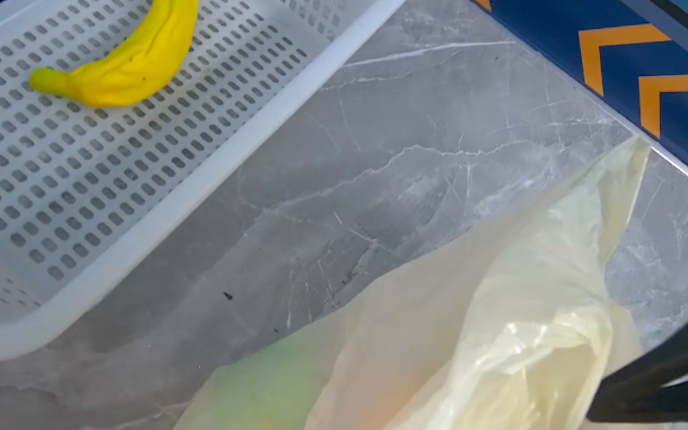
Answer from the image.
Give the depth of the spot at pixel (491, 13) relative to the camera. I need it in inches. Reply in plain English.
Around 22.3 in.
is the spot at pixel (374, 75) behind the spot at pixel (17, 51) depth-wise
yes
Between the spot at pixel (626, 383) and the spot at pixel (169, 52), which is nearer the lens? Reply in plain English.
Should be the spot at pixel (626, 383).
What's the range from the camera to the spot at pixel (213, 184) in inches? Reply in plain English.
About 9.5 in.
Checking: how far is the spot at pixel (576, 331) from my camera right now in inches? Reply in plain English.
I'd estimate 4.4 in.
